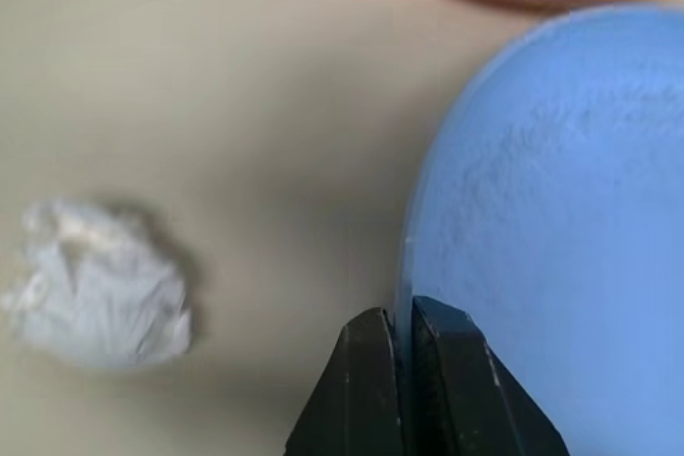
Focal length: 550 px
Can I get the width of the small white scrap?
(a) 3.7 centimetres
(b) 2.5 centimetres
a

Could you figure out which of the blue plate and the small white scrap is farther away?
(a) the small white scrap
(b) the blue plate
b

